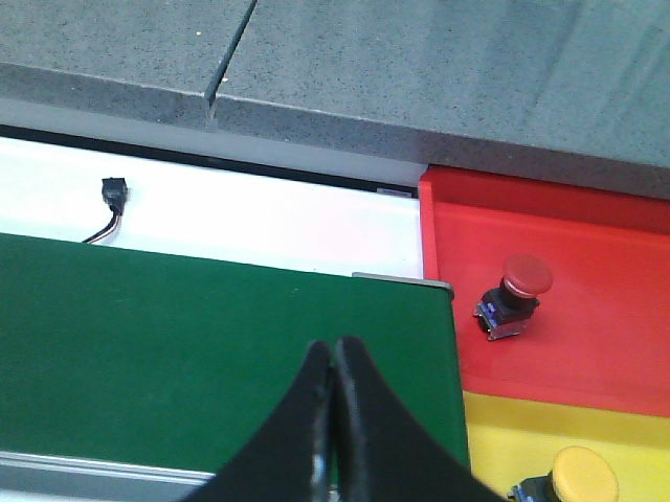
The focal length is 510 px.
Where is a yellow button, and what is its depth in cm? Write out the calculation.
Pixel: (582, 478)
Opposite edges: (552, 474), (613, 474)
Size in pixels = 613 - 552 = 61 px
Physical size ≈ 3.7 cm
Depth = focal length × physical size / size in pixels = 510 × 3.7 / 61 = 30.9 cm
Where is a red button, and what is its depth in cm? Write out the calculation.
Pixel: (527, 277)
Opposite edges: (504, 276), (552, 276)
Size in pixels = 552 - 504 = 48 px
Physical size ≈ 3.6 cm
Depth = focal length × physical size / size in pixels = 510 × 3.6 / 48 = 38.2 cm
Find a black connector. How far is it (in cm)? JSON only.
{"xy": [115, 190], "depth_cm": 49.1}
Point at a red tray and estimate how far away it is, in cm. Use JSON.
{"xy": [592, 349], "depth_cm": 45.0}
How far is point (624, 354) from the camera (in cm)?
45.1
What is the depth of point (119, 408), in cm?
30.2
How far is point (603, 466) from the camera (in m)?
0.31
